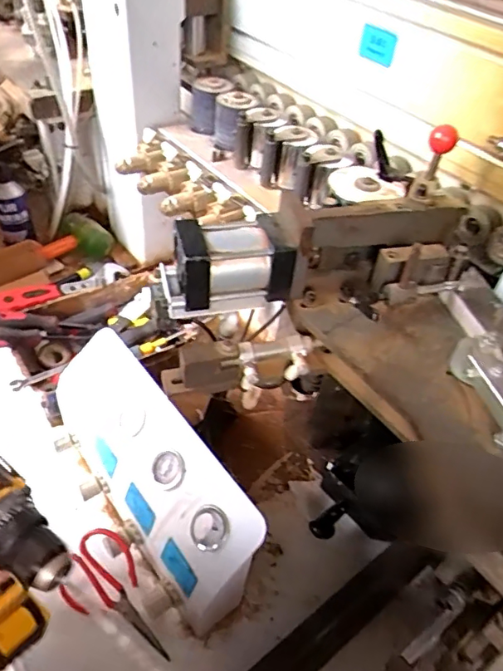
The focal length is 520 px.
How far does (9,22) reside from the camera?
44.27 inches

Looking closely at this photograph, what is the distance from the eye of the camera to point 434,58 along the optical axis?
70.2cm

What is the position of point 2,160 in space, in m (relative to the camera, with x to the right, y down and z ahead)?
(-0.473, -0.331, 0.986)

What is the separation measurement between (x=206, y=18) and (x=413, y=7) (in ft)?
1.211

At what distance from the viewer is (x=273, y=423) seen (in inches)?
34.10

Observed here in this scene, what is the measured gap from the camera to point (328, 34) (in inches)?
29.33

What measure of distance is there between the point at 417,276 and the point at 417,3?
324mm

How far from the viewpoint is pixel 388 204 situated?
22.65 inches

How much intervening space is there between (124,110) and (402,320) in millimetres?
622

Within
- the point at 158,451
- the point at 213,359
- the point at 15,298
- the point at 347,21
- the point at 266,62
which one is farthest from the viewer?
the point at 15,298

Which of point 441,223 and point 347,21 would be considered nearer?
point 441,223

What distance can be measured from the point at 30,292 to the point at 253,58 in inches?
22.34

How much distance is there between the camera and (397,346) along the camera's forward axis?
56.4 centimetres

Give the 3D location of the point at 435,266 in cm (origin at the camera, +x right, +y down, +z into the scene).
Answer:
(20.9, -7.9, 59.1)

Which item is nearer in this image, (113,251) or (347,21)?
(347,21)

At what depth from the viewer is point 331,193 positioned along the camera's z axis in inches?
26.35

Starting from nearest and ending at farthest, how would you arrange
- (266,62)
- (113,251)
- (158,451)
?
(158,451) → (266,62) → (113,251)

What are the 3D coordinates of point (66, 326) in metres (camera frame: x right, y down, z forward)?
(-0.318, -0.015, 0.894)

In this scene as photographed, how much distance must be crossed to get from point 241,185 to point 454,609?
620 millimetres

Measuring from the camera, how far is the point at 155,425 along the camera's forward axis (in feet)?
2.157

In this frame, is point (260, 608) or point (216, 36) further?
point (216, 36)

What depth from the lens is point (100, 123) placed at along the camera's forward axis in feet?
3.202

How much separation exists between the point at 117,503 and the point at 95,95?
71.2 cm
